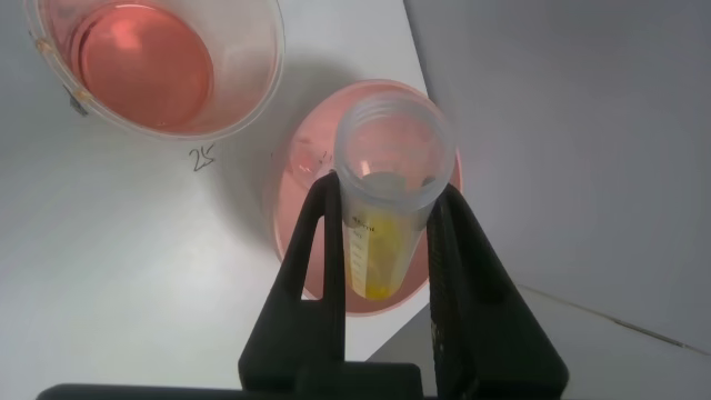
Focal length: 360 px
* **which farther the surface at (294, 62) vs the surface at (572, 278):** the surface at (572, 278)
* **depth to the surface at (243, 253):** 0.26 metres
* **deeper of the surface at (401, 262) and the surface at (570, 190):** the surface at (570, 190)
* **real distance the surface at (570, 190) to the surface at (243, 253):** 0.25 metres
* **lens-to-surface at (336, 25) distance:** 0.27 metres
